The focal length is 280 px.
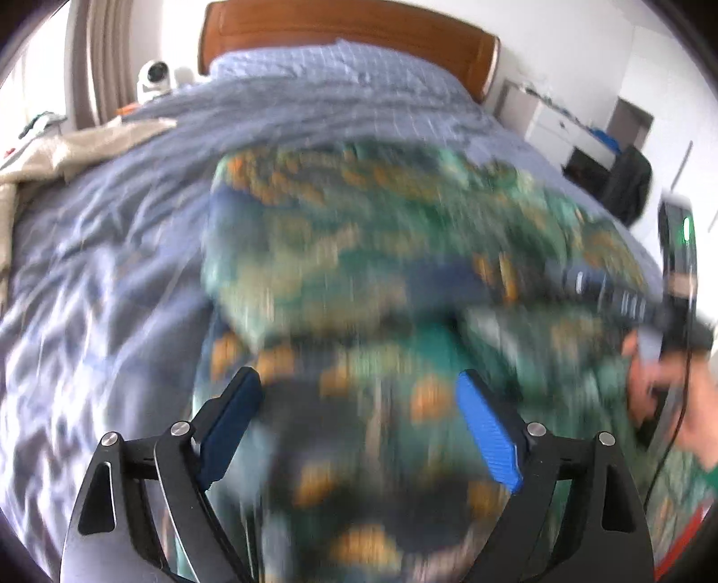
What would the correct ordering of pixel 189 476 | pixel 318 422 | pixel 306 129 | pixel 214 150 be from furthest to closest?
pixel 306 129 → pixel 214 150 → pixel 318 422 → pixel 189 476

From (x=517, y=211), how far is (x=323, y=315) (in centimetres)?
21.6

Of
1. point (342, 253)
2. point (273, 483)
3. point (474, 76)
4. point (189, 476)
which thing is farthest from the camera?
point (474, 76)

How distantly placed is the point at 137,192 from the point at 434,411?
12.74 inches

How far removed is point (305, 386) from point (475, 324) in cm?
9.4

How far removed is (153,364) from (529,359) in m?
0.203

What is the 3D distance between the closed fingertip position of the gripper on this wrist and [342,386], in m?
0.011

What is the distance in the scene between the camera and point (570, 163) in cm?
128.2

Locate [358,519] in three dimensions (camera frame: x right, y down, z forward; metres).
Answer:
(0.001, 0.087, 0.084)

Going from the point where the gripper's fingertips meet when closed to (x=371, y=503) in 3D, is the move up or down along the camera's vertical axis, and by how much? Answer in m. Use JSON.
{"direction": "down", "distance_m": 0.048}

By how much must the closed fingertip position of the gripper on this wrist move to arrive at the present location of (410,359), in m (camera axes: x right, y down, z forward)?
(0.028, -0.003, 0.007)

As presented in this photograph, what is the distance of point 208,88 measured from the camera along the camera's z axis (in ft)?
2.148

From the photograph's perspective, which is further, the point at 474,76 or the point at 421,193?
the point at 474,76

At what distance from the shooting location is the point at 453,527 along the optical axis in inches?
3.26

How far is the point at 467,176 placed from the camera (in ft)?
0.986

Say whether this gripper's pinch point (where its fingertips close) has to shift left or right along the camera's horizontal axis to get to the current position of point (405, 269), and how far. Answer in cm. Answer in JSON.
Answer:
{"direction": "right", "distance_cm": 2.6}

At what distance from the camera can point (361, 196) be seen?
0.188m

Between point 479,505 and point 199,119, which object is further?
point 199,119

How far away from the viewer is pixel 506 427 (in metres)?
0.071

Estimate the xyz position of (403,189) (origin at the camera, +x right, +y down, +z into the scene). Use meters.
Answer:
(0.039, -0.087, 0.209)

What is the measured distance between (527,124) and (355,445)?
5.890 ft

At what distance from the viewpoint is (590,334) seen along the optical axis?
0.145 metres

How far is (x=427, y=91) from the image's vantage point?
0.956 meters

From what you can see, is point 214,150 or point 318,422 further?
point 214,150

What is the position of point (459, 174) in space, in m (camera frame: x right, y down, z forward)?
(0.129, -0.153, 0.302)

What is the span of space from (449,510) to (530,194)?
0.398 meters

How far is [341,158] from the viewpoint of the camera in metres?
0.245
